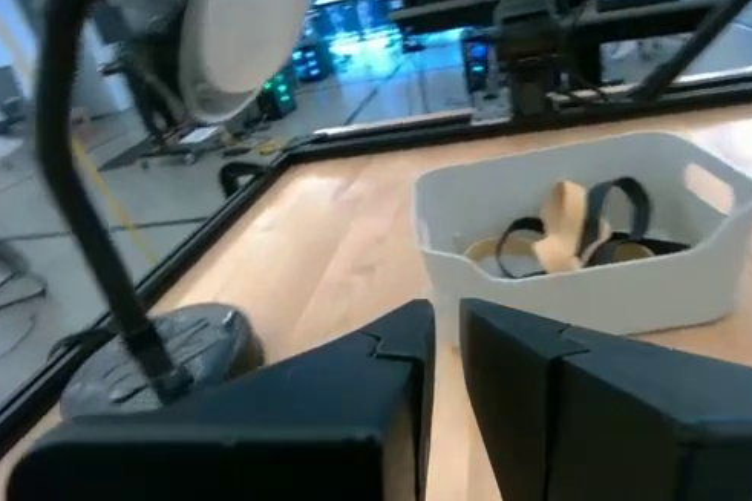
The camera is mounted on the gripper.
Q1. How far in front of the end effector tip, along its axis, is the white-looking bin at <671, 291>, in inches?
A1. 6.1 in or so.

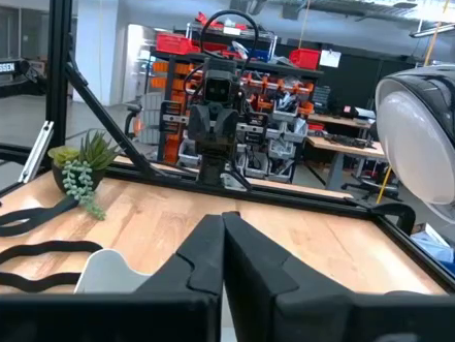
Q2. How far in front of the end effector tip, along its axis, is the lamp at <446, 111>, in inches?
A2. 5.1 in or so.

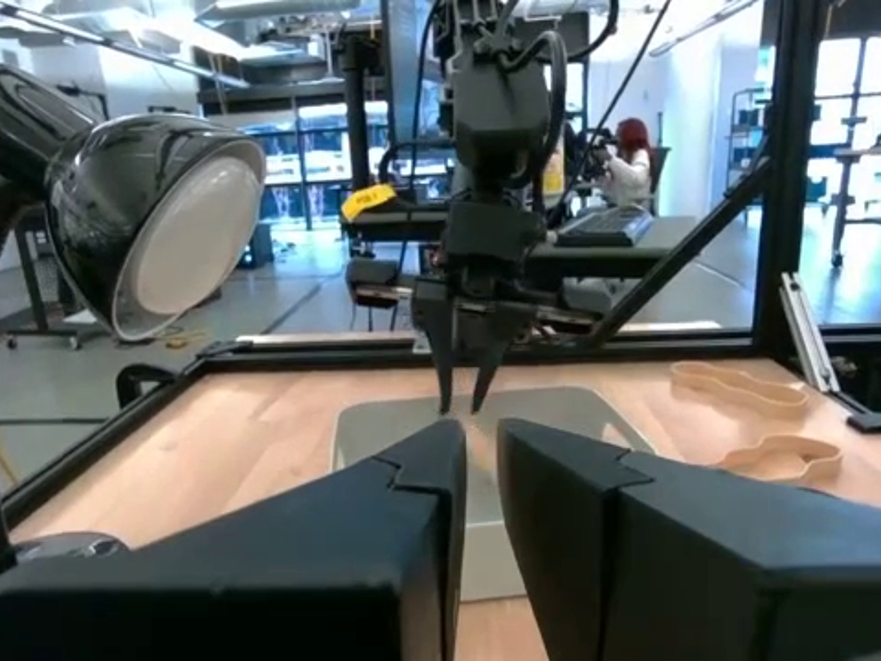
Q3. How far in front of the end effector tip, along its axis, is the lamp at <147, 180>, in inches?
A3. 7.7 in or so.

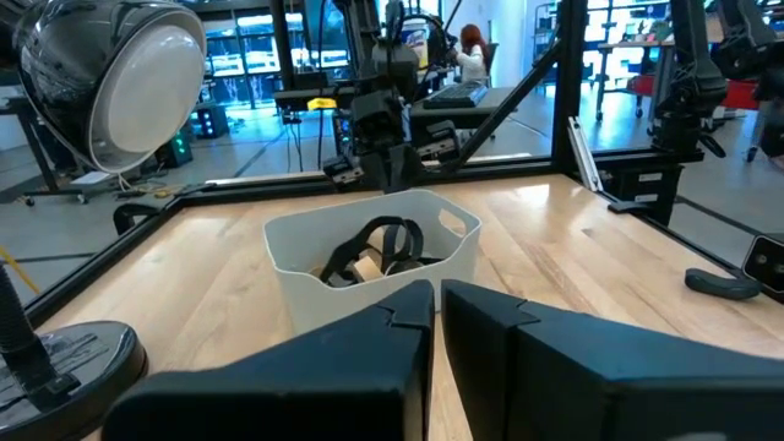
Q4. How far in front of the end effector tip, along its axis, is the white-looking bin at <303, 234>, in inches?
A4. 12.0 in or so.

